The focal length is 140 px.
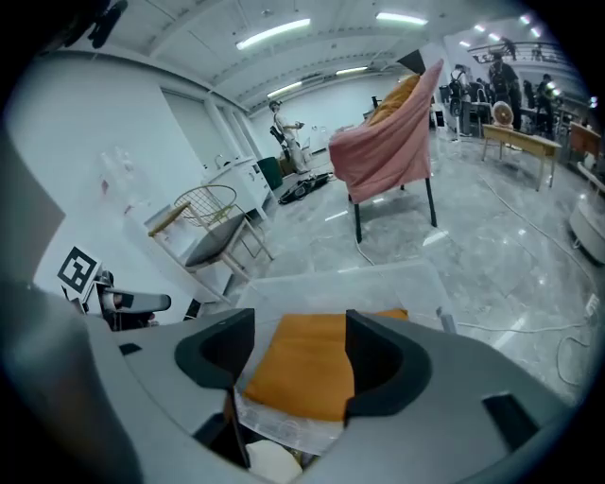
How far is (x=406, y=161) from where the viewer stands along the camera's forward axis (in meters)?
0.55

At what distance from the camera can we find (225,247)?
2.052 ft

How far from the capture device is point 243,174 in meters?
1.59

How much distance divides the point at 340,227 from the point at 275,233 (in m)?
0.65

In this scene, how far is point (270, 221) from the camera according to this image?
1.70m

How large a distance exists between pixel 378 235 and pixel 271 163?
264.5cm

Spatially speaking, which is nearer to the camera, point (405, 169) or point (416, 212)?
point (405, 169)

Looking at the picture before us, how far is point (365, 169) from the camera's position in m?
0.63

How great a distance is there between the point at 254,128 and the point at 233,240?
588.2cm

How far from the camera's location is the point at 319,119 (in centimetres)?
437.7

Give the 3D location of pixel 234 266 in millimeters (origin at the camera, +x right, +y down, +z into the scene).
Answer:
(-324, 127, 669)

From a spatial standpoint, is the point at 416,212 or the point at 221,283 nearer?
the point at 416,212

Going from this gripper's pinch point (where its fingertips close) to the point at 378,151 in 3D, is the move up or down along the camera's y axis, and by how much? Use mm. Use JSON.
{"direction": "up", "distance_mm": 454}

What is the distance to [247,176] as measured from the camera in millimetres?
1694

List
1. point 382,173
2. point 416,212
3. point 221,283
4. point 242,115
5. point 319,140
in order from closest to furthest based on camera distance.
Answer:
point 382,173
point 416,212
point 221,283
point 242,115
point 319,140

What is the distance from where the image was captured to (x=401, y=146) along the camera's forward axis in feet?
1.67

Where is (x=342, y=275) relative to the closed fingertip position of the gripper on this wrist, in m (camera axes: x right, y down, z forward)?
(0.133, 0.052, 0.305)

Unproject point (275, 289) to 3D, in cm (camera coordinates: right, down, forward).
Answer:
(-9.4, 18.7, 52.2)

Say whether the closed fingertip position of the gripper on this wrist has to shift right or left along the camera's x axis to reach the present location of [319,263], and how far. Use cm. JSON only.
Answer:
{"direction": "right", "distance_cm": 12.6}

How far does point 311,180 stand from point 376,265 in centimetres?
154.3

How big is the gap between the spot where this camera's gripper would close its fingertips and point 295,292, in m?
0.42

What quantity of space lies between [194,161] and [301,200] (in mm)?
1479

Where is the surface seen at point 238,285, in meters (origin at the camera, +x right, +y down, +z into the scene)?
(-0.479, 0.347, 1.039)

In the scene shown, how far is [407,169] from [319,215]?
85.1 cm

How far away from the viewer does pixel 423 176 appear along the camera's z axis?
0.56 meters

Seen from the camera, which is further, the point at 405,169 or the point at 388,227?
the point at 388,227

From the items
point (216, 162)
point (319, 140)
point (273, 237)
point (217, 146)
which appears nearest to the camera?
point (273, 237)
